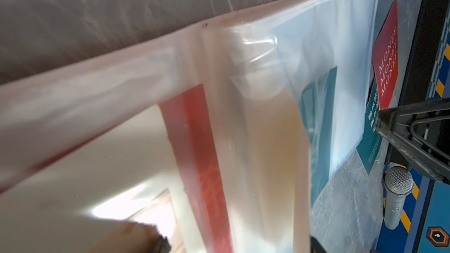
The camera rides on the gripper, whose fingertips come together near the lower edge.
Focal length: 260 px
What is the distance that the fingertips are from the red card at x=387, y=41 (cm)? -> 33.5 centimeters
